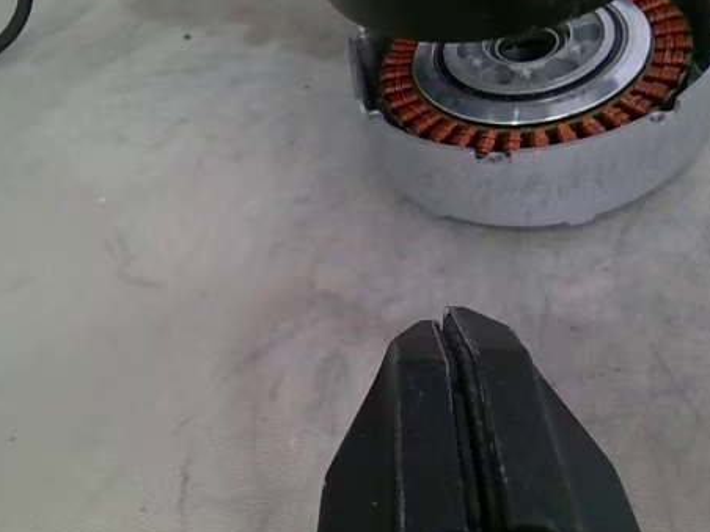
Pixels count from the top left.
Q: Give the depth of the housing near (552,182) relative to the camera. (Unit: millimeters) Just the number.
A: 137
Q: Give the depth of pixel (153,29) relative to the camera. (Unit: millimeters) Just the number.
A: 273
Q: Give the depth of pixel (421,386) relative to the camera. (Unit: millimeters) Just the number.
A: 71
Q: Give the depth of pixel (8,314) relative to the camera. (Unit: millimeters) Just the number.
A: 194
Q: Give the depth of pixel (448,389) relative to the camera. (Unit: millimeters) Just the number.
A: 71
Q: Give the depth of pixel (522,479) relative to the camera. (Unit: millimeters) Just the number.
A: 59
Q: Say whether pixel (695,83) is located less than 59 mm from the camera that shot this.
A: Nope.
